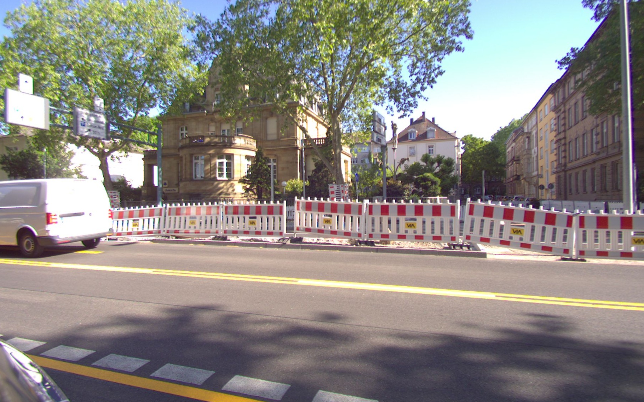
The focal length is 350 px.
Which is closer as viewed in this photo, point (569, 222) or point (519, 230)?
point (569, 222)

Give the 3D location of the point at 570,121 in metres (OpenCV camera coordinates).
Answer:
(27.76, -8.72, 40.08)

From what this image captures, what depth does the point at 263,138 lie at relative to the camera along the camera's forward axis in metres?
35.8

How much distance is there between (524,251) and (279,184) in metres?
27.6

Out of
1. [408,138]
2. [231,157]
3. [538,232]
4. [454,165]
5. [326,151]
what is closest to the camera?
[538,232]

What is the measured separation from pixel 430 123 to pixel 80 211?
64.6 meters

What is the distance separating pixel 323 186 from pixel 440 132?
1702 inches

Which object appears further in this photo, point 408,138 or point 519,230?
point 408,138

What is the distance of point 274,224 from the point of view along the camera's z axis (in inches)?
921

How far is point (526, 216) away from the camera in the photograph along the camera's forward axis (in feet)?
25.5

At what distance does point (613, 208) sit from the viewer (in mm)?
23843

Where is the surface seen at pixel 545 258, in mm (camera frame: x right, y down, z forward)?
(4978, 1240, 8045)

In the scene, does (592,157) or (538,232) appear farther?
(592,157)

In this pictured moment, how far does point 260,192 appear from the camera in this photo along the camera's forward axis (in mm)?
30135

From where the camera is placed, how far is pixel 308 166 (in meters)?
35.3

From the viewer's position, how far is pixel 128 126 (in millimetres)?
29679

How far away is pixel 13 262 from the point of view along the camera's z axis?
835 cm

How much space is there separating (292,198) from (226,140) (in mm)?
8932

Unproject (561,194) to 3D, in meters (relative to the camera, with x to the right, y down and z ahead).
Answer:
(28.30, -0.70, 42.58)

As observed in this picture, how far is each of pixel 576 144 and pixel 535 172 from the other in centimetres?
2183

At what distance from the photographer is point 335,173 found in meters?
23.3

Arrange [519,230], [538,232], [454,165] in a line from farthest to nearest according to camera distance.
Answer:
[454,165] > [519,230] > [538,232]

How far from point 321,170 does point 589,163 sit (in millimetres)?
25608
